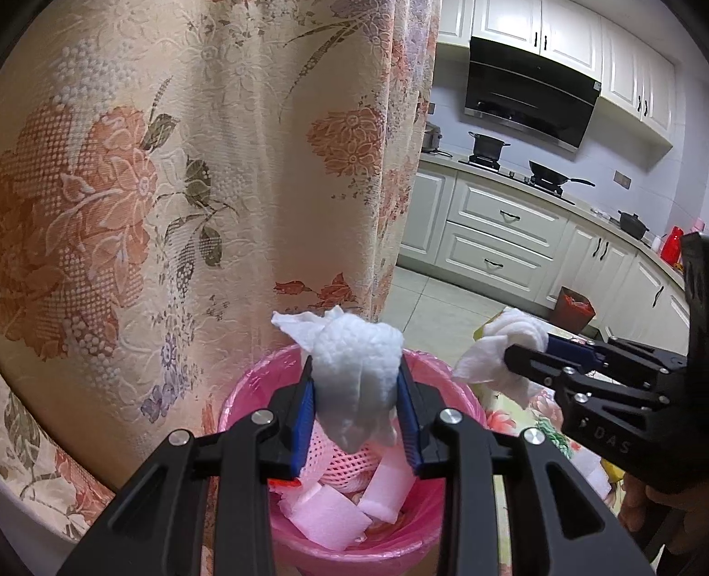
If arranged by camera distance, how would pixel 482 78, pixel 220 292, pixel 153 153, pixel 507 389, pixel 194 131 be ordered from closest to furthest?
1. pixel 153 153
2. pixel 194 131
3. pixel 507 389
4. pixel 220 292
5. pixel 482 78

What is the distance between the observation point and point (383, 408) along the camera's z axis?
100 mm

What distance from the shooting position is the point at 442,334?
1387 mm

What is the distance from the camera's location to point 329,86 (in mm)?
181

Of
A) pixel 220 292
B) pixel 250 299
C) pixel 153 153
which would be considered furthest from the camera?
pixel 250 299

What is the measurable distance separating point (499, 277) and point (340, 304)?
1612mm

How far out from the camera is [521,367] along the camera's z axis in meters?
0.144

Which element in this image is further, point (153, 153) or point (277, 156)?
point (277, 156)

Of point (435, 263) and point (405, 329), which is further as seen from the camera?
point (435, 263)

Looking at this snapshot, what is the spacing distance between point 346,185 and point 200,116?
0.143 meters

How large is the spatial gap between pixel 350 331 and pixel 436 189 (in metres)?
1.651

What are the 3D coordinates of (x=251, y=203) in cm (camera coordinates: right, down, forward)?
(-7.4, -6.1, 18.7)

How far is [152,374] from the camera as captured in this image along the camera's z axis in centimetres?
10.1

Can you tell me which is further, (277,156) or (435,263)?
(435,263)

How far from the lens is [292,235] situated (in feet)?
0.782

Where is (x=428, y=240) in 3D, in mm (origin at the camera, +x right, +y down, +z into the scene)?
(470, -300, 1733)

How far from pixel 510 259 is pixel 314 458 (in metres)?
1.670

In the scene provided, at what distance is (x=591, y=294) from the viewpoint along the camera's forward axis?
1359mm

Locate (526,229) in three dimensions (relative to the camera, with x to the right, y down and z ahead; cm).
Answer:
(101.5, -35.3, 142.4)

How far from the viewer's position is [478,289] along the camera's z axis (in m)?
1.739

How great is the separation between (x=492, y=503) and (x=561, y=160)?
2309 millimetres

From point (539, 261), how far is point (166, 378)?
6.028 ft

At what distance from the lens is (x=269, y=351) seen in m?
0.275
